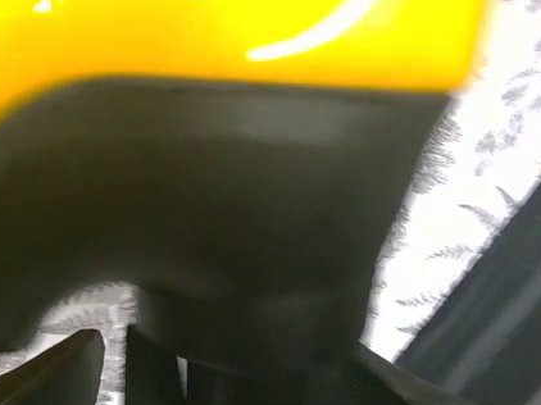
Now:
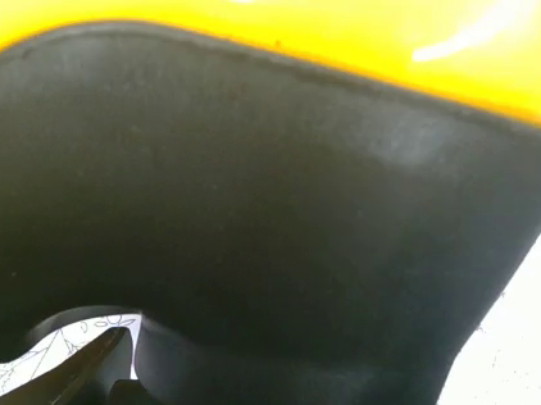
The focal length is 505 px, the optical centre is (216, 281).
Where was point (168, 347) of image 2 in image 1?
moved
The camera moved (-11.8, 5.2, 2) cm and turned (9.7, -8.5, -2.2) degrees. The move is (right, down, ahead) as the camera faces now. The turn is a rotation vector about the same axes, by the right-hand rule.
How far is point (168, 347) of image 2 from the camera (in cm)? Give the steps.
Match in image 1: it moved, so can't triangulate
Depth ≈ 8.1 cm
